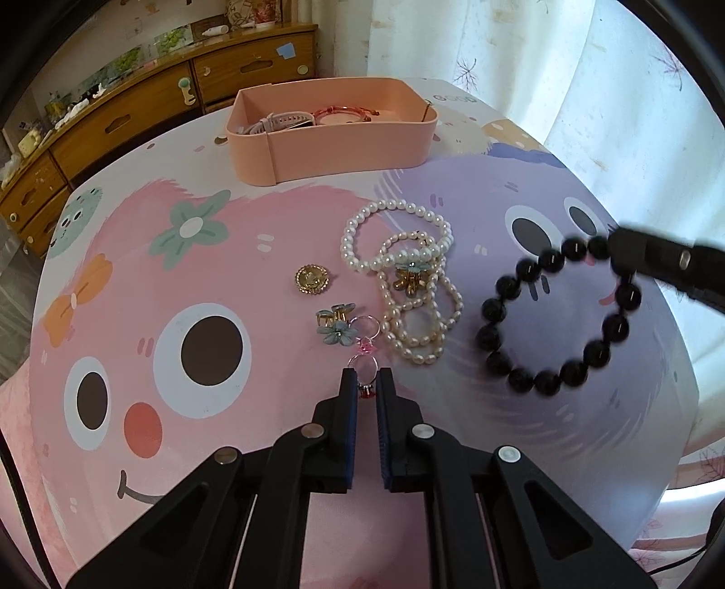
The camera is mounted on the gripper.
Depth-wise, of the gold brooch seen at column 311, row 280 and the pink box seen at column 335, row 150, the nearer is the gold brooch.
From where the picture was taken, the cartoon mat seen at column 181, row 281 is about 0.159 metres away.
The z-distance from the camera to the blue flower clip seen at column 336, row 329 is 0.148 metres.
